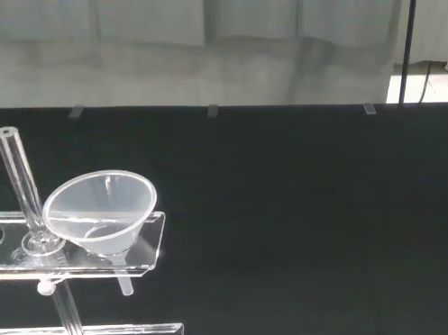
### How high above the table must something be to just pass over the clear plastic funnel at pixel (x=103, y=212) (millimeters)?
214 mm

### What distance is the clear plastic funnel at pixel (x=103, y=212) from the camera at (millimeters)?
493 mm

